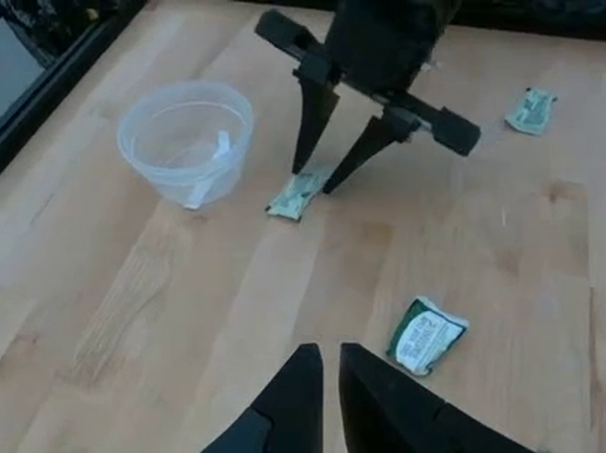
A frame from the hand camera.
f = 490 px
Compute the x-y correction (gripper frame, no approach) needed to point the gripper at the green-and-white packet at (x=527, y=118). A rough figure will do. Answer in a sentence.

The gripper should go 21cm to the right and 4cm up.

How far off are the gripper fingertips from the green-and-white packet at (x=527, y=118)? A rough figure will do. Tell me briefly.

Roughly 41cm.

